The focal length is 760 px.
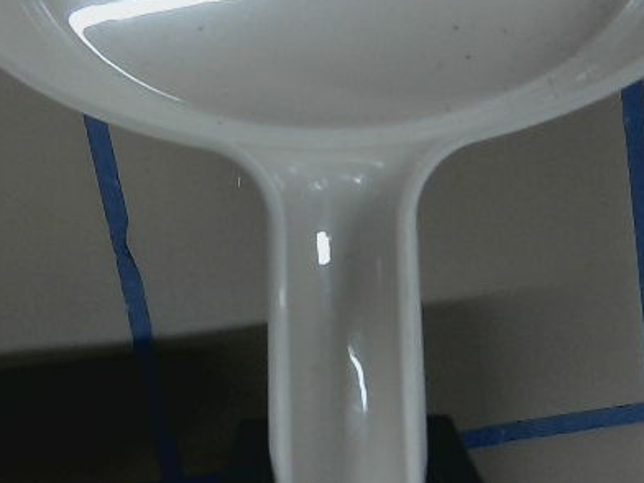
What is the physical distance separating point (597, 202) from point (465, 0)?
0.15 m

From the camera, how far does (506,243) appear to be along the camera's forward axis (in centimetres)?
35.2

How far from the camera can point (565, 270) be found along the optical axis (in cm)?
35.5

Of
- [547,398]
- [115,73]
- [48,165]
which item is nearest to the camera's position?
[115,73]

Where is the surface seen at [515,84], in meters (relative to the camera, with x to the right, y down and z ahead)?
(0.057, -0.047, 0.227)

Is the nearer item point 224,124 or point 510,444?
point 224,124

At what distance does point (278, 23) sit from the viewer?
0.742 feet

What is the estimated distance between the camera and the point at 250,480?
13.5 centimetres

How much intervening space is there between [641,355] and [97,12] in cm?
28.5

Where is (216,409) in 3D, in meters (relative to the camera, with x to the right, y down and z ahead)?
(-0.051, 0.081, 0.371)

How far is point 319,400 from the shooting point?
162 mm

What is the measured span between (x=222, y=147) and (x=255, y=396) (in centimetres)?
21.6

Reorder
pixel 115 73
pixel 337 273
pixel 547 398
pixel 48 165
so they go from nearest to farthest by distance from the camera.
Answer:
pixel 337 273, pixel 115 73, pixel 48 165, pixel 547 398

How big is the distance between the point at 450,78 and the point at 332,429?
11.4 centimetres

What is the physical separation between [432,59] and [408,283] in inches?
3.57

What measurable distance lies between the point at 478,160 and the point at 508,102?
13.0 centimetres

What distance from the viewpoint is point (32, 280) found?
0.35 m

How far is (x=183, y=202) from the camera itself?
347 mm

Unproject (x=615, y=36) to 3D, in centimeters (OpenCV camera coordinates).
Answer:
(8.6, -6.0, 22.5)

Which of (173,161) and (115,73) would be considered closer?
(115,73)

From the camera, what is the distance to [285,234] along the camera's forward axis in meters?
0.17

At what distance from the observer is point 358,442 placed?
0.532 feet

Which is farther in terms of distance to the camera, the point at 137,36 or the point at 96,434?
the point at 96,434
